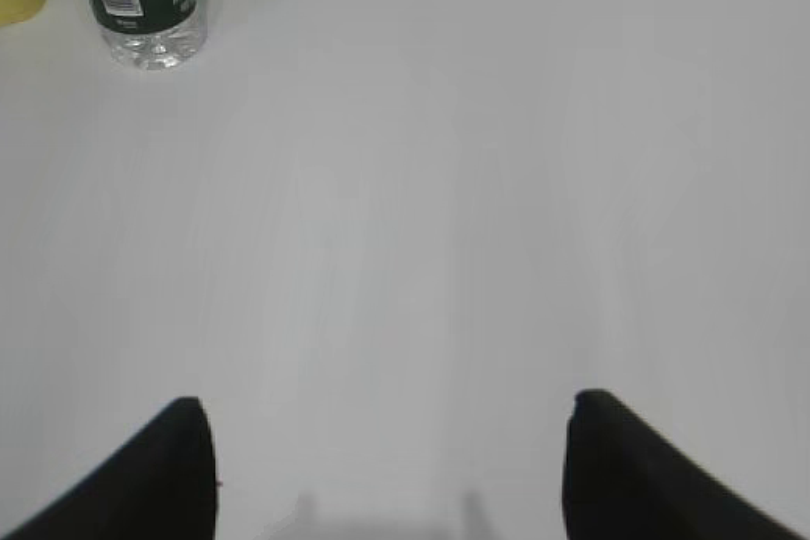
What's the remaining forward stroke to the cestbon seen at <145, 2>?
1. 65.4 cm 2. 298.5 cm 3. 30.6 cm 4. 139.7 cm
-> 3
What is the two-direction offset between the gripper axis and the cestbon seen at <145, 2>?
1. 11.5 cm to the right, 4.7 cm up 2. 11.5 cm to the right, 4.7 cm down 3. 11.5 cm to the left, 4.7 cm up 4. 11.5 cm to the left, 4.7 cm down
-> 3
